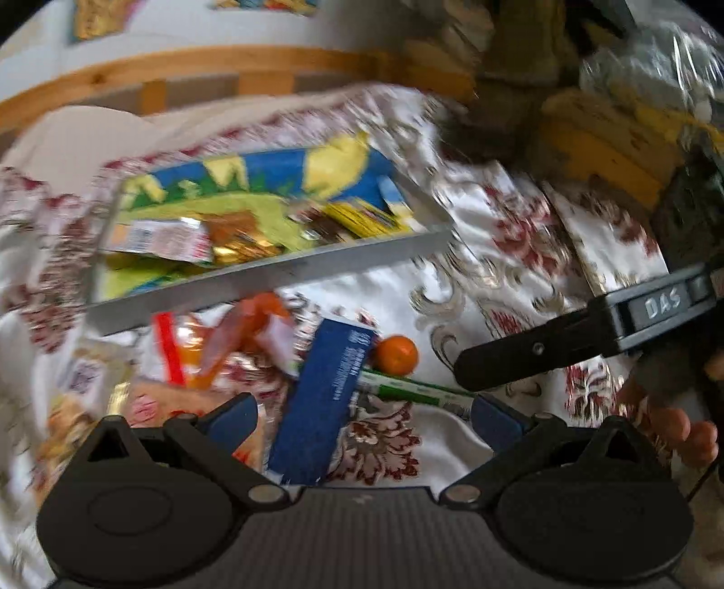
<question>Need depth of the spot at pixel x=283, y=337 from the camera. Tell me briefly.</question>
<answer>Roughly 201 mm from the viewpoint.</answer>
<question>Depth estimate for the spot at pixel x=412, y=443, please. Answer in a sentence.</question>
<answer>That's 214 mm.</answer>
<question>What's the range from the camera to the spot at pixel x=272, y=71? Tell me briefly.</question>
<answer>About 511 mm from the camera.</answer>
